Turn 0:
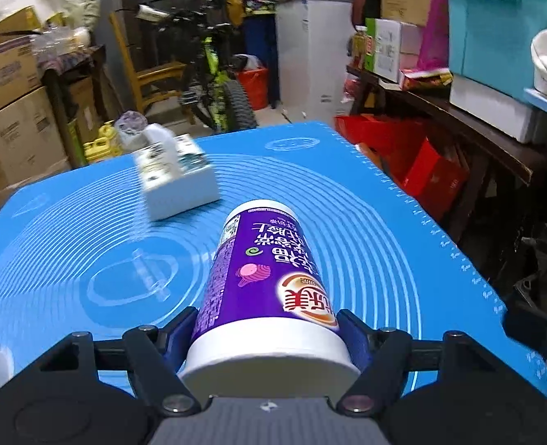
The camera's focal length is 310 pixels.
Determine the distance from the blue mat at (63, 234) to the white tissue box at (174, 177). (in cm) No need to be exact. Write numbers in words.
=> Nineteen centimetres
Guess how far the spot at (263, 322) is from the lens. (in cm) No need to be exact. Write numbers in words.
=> Ten centimetres
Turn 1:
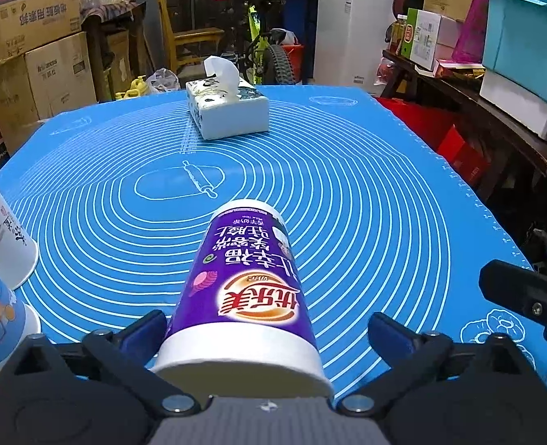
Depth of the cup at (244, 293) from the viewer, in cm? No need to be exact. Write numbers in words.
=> Twelve centimetres
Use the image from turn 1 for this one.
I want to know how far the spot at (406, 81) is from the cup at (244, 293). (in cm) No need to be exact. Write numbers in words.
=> One hundred thirty-eight centimetres
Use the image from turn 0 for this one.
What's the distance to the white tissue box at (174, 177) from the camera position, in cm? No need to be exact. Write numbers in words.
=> Thirty-four centimetres
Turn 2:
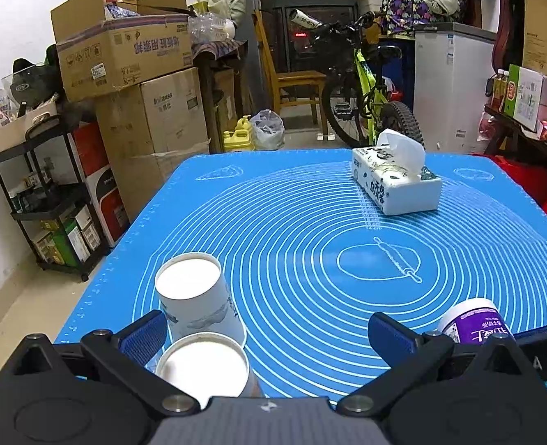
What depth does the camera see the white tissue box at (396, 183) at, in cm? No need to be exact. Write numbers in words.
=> Thirty-seven centimetres
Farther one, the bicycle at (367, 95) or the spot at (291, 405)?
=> The bicycle at (367, 95)
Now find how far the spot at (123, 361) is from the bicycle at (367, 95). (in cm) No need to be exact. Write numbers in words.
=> One hundred twenty-six centimetres
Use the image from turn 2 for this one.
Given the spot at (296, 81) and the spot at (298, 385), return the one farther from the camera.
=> The spot at (296, 81)
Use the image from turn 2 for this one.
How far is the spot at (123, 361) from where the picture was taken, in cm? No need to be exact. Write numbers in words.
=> Seven centimetres
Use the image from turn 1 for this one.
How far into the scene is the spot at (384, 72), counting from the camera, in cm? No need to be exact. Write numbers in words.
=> One hundred twenty-one centimetres
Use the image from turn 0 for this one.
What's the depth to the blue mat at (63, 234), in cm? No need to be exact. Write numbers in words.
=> Thirty-five centimetres
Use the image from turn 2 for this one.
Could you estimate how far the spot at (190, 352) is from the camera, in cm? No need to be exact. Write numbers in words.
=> Fifteen centimetres
